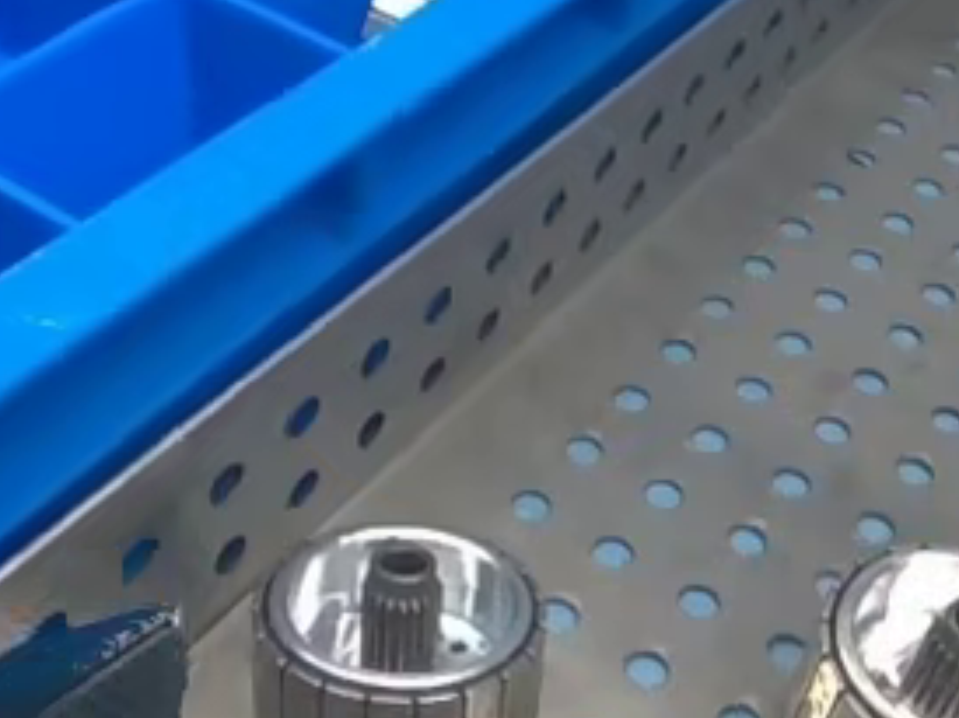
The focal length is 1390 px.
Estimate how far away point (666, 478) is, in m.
0.232
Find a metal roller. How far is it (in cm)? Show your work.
Location: (400, 635)
Opposite edges: (253, 677), (540, 677)
Apparent span = 540 - 253 = 287 px
Physical span: about 3.6 cm
Depth = focal length * physical span / apparent span = 1390 * 3.6 / 287 = 17.4 cm
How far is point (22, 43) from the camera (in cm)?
26.9
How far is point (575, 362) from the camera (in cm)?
24.7
